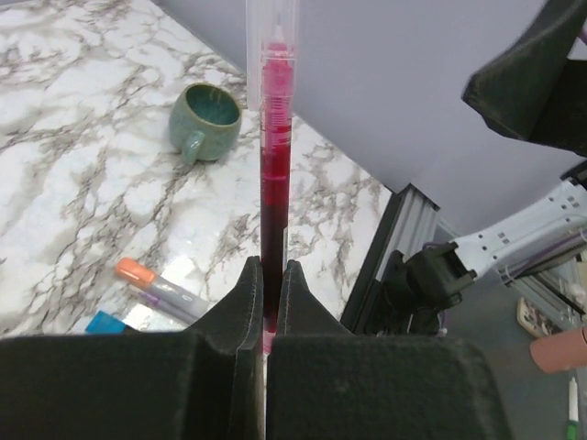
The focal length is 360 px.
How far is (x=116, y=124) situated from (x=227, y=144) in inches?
6.63

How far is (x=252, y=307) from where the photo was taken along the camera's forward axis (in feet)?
0.306

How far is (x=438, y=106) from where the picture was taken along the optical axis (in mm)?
689

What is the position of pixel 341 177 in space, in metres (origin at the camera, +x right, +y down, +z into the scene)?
(0.092, -0.095, 0.729)

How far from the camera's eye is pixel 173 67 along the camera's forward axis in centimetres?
66.5

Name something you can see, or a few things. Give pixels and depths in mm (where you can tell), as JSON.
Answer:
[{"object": "teal mug", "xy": [205, 119]}, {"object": "thin red pen", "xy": [276, 137], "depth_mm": 108}]

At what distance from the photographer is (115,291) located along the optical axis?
415mm

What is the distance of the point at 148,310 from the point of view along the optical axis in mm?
422

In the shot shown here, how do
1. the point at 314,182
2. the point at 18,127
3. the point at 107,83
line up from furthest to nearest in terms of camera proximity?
the point at 314,182, the point at 107,83, the point at 18,127

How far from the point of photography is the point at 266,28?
95mm

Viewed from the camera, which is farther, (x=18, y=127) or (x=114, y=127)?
(x=114, y=127)

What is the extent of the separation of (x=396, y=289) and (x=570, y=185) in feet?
0.931

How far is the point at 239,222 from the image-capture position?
551mm

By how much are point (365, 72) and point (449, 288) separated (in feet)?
1.477

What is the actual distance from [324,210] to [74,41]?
0.504 meters

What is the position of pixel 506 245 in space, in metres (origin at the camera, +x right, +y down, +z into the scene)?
(0.289, 0.029, 0.489)

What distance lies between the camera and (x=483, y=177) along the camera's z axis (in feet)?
2.416

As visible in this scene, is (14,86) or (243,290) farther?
(14,86)
